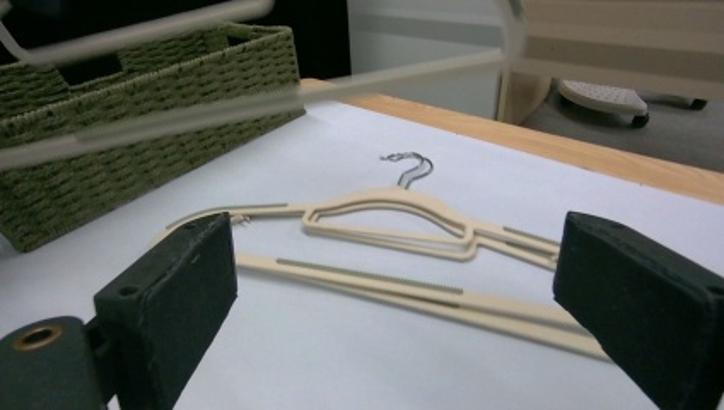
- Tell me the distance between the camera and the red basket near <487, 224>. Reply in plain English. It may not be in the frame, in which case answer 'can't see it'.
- can't see it
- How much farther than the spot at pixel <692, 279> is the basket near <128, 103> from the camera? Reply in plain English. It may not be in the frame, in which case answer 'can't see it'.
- The distance from the camera to the basket near <128, 103> exceeds that to the spot at pixel <692, 279> by 31.8 cm.
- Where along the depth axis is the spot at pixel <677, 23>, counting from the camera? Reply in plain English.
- The spot at pixel <677, 23> is at a depth of 105.3 cm.
